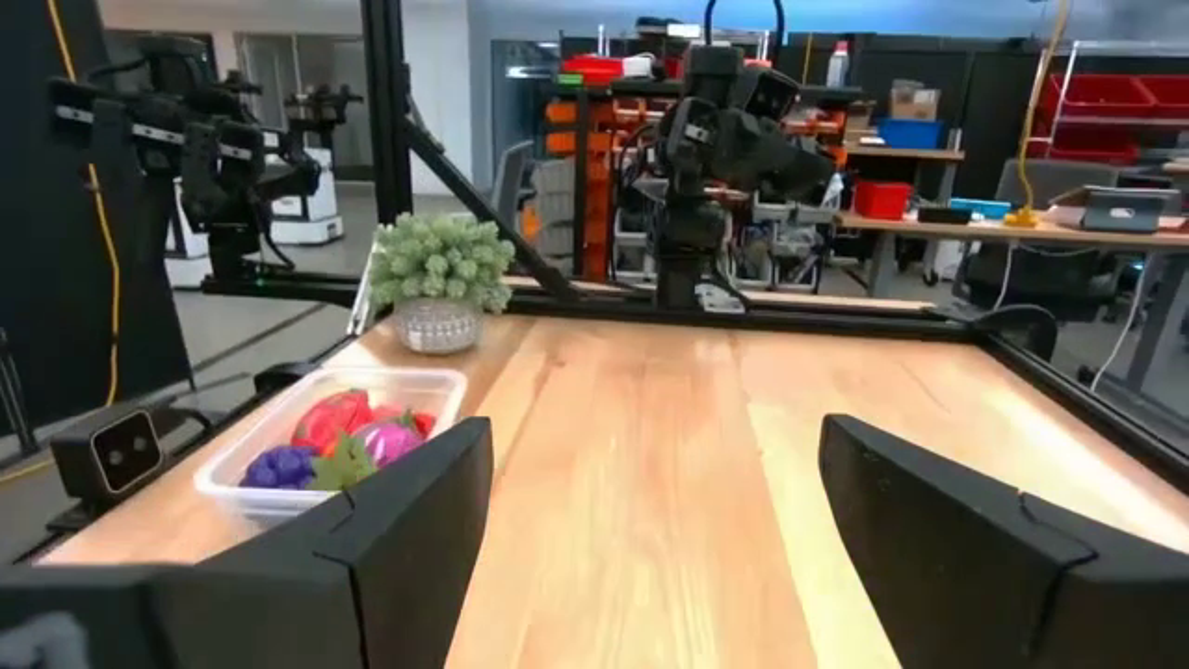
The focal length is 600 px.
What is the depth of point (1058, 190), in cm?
268.4
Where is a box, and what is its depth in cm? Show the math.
Location: (914, 99)
Edges: (890, 98), (936, 102)
Apparent size = √((936 - 890)² + (102 - 98)²) = 46 px
Real size ≈ 33.3 cm
Distance = focal length · real size / apparent size = 600 · 33.3 / 46 = 434.3 cm
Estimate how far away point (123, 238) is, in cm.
227.0
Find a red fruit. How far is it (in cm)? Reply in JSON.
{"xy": [340, 415], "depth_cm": 39.6}
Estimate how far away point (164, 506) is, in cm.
37.9
